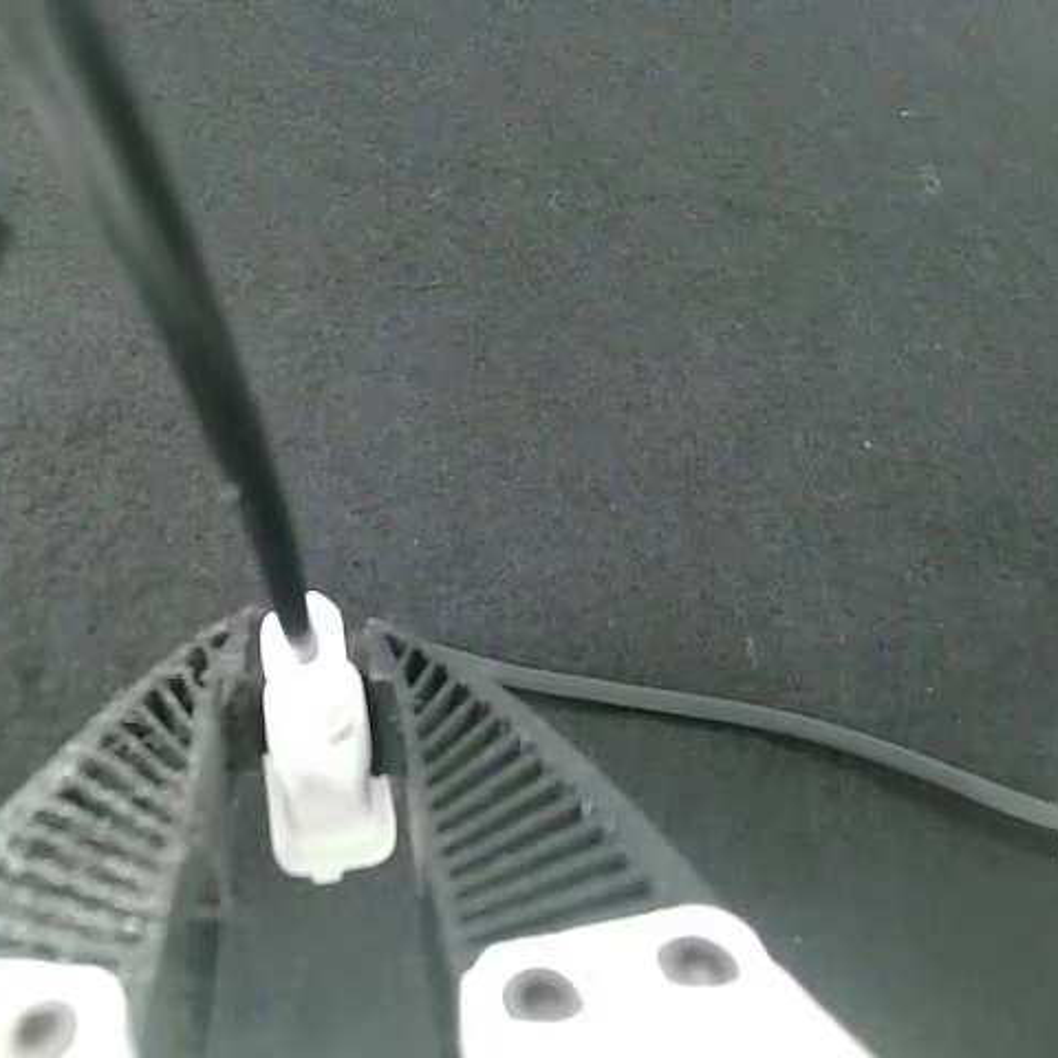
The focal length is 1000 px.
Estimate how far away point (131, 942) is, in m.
0.08
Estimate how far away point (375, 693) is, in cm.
12.1
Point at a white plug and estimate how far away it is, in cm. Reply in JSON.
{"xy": [318, 750], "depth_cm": 11.9}
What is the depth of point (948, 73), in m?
0.28
